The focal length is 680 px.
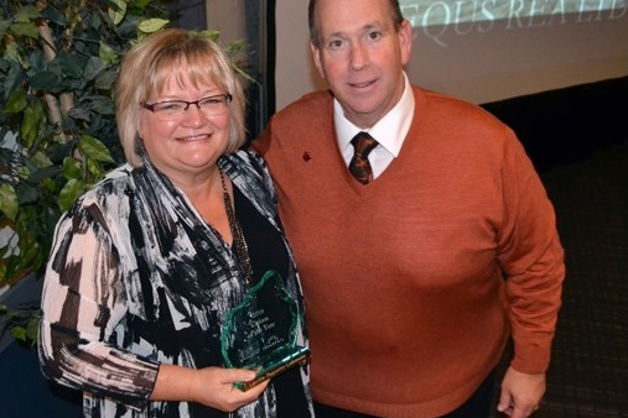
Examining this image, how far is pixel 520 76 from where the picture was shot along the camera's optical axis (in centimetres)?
470

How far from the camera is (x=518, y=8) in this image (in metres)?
4.45

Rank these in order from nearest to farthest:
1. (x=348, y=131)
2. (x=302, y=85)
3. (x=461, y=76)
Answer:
(x=348, y=131)
(x=302, y=85)
(x=461, y=76)

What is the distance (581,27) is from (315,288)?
416 cm

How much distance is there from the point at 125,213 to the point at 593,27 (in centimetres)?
457

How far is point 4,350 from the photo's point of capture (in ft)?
6.18

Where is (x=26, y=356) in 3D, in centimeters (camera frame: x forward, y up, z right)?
(198, -43, -84)

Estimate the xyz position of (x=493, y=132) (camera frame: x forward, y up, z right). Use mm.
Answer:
(1415, 158, 372)

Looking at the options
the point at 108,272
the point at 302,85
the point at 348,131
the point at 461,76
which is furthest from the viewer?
the point at 461,76

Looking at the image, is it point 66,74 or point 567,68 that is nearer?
point 66,74

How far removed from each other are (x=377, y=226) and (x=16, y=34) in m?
0.82

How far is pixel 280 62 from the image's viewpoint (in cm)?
325

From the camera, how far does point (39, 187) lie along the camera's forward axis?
4.77 feet

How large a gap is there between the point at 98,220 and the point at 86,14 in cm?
53

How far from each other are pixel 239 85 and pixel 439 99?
1.44 feet

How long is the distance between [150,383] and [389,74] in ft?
2.52

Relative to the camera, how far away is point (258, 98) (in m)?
3.35

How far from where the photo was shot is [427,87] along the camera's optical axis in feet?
13.9

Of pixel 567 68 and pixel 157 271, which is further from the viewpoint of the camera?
pixel 567 68

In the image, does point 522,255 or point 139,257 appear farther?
point 522,255

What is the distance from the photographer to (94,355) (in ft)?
4.00

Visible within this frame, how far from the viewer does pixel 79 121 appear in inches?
63.0

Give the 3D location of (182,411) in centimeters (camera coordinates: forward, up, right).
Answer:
(139, -42, -27)
